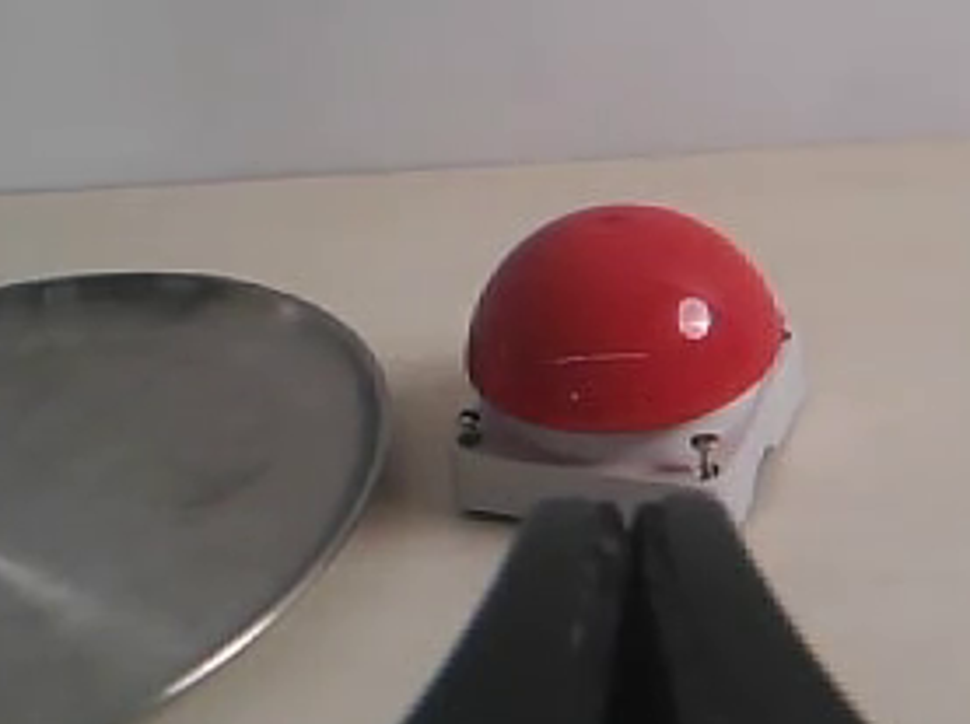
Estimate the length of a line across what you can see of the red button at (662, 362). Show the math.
Physical size ~ 9.8 cm
Endpoints: (463, 362), (803, 362)
Size in the image = 803 - 463 = 340 px
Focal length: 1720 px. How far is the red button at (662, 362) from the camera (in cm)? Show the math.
Depth = focal length * physical size / size in the image = 1720 * 9.8 / 340 = 49.6 cm
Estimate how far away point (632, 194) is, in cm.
68.3
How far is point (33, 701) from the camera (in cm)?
43.9
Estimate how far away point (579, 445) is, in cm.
46.5
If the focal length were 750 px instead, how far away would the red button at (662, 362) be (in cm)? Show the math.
Depth = focal length * physical size / size in the image = 750 * 9.8 / 340 = 21.6 cm
